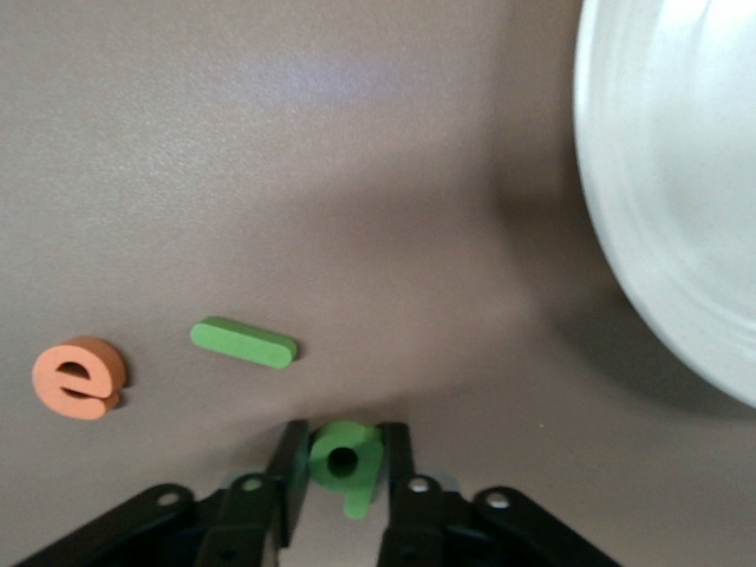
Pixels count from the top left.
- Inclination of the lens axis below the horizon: 76°
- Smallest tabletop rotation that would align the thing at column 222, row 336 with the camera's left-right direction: 17°
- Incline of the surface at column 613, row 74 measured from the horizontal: 39°
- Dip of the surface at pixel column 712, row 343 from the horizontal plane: 53°
